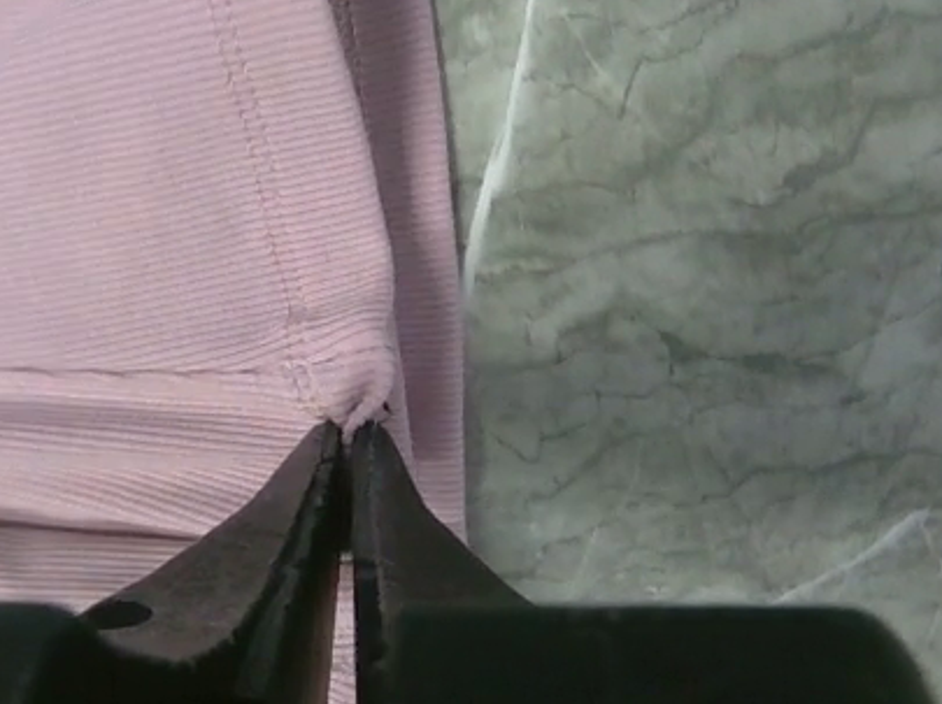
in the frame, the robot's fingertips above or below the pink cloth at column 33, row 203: below
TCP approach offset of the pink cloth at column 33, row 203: 4cm
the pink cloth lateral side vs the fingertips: left
